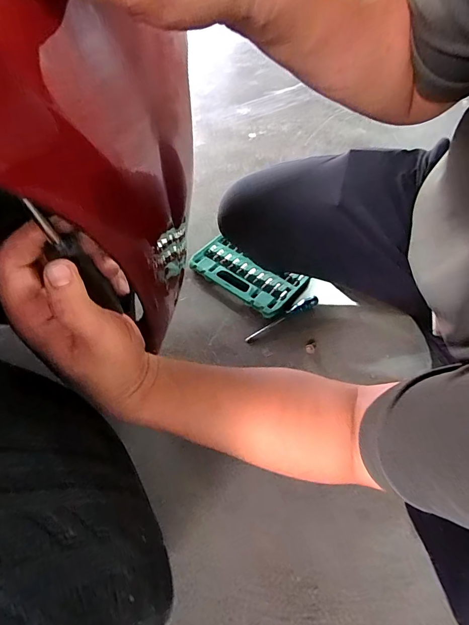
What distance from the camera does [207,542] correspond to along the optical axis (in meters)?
0.516

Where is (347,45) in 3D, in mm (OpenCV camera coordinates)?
(83, -196, 267)

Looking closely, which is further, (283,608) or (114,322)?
(283,608)

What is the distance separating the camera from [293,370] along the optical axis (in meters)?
0.368

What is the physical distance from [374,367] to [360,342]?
0.066 m

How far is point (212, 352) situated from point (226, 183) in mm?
628

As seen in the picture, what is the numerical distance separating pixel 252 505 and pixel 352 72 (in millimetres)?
557

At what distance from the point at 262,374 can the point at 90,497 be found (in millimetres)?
187

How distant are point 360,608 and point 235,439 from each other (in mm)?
383

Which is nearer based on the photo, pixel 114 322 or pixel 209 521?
pixel 114 322

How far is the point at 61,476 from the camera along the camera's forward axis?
187mm

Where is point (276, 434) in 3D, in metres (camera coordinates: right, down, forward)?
(0.034, 0.100, 0.298)

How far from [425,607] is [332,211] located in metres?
0.562

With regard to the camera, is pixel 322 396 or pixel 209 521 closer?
pixel 322 396

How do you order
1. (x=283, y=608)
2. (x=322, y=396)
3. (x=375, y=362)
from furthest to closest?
(x=375, y=362) → (x=283, y=608) → (x=322, y=396)

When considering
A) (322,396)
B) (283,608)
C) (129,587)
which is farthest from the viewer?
(283,608)

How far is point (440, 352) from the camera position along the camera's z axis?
42.6cm

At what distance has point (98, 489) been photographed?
0.690 feet

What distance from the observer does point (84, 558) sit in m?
0.167

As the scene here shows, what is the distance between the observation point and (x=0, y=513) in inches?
5.85

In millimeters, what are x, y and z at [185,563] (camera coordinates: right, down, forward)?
(-66, 342, 497)

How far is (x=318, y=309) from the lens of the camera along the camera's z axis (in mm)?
821

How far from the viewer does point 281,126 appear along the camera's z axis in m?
1.331
